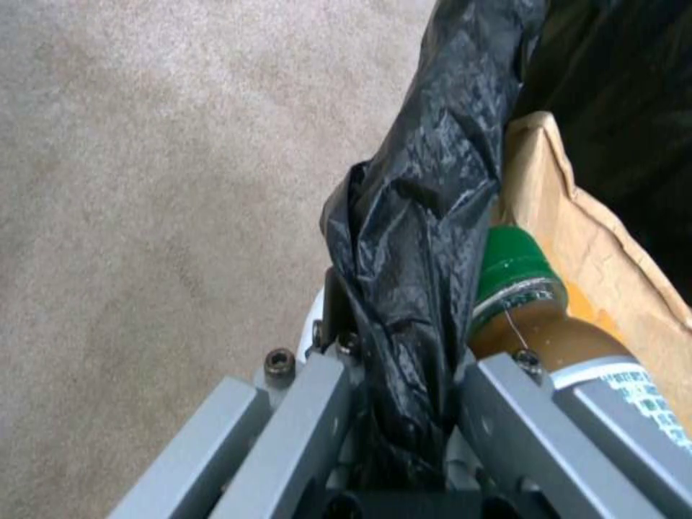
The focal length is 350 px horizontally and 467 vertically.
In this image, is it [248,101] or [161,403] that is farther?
[248,101]

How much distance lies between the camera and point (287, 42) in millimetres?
677

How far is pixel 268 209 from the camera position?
0.55 m

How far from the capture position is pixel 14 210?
41.3cm

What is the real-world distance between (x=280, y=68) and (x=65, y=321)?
1.477 ft

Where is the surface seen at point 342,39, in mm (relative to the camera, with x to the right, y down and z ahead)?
(-7, -347, 745)

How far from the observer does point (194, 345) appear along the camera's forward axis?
1.459 ft

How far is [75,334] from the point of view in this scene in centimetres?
39.9

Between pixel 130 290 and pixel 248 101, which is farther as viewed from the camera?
pixel 248 101

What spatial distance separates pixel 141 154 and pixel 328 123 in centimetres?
31.1

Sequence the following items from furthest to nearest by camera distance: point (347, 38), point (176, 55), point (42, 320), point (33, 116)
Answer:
point (347, 38)
point (176, 55)
point (33, 116)
point (42, 320)

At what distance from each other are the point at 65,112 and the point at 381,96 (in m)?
0.54

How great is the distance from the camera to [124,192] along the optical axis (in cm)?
46.9

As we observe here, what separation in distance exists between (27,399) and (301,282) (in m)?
0.33

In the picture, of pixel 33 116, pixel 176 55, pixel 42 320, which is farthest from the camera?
pixel 176 55

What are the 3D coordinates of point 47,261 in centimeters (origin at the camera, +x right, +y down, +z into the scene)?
(-35.3, 0.4, 41.0)

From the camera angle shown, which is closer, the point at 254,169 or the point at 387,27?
the point at 254,169

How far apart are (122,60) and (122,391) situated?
373 mm

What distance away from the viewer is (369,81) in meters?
0.74

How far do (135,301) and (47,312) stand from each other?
0.283 feet

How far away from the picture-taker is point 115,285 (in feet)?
1.41

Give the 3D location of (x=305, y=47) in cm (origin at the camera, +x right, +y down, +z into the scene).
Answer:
(-7.9, -31.0, 69.2)

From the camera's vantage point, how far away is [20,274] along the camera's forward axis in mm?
396
